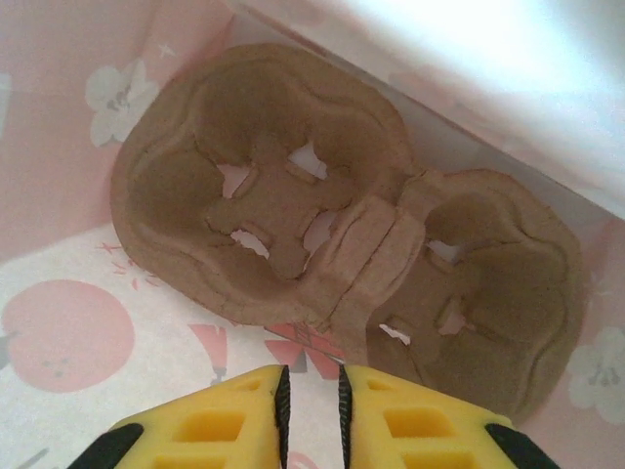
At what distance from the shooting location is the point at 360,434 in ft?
0.212

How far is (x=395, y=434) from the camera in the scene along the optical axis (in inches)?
2.78

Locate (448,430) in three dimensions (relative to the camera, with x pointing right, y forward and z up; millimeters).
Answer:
(23, 64, -32)

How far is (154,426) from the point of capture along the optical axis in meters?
0.063

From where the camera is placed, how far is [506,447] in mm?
56

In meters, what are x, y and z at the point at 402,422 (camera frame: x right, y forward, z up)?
(0.017, 0.071, -0.034)

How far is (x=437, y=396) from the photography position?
72 mm

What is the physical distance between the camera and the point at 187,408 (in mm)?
69

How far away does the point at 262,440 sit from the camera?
61mm

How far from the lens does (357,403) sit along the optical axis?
0.071 meters

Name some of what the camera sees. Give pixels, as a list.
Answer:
- brown pulp cup carrier (342, 264)
